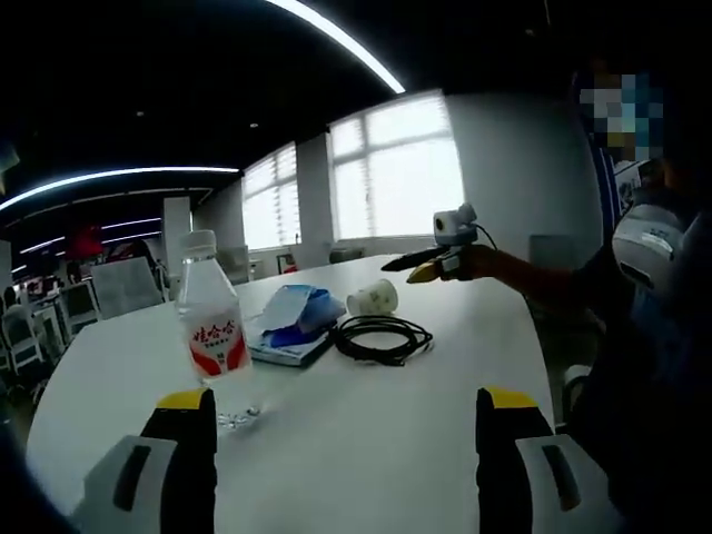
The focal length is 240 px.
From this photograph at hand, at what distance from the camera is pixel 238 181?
4406 millimetres

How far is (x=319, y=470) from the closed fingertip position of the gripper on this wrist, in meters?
0.089

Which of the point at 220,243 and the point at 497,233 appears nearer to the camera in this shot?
the point at 497,233

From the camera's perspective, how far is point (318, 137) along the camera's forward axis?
3.063m

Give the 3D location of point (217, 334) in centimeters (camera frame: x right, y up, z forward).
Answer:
(-10.2, -3.9, 15.3)

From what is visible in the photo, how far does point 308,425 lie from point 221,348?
0.102 m

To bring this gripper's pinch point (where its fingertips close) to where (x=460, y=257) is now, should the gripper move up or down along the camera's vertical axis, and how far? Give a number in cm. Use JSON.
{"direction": "up", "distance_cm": 9.6}

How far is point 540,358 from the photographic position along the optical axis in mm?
221

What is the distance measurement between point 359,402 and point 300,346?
0.133m

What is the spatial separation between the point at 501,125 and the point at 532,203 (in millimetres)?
900

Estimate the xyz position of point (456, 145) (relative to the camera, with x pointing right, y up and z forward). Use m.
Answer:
(1.120, 1.495, 2.066)

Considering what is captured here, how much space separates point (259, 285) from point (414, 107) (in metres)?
2.744

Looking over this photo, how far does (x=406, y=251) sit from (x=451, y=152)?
1.282 metres

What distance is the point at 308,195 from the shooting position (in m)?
3.375

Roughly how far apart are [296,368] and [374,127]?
3183 millimetres

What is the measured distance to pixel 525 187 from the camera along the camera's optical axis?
1725 millimetres

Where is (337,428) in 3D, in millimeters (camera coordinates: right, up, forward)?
(-14, -128, 177)

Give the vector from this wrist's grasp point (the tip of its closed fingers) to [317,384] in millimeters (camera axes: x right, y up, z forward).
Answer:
(-39, -66, 125)

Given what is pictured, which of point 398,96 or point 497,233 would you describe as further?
point 398,96

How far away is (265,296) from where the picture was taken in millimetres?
757

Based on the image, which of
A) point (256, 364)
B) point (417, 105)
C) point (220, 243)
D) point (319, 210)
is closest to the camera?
point (256, 364)

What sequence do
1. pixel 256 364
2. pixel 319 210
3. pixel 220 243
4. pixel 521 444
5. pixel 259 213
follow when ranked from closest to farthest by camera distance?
pixel 521 444 → pixel 256 364 → pixel 319 210 → pixel 259 213 → pixel 220 243

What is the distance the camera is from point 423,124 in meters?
2.235

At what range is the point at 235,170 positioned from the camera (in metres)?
3.974

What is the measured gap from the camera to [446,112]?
2024mm

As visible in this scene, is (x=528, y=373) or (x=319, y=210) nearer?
(x=528, y=373)

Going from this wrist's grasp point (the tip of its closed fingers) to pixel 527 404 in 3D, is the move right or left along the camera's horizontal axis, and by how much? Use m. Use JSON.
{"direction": "right", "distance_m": 0.076}
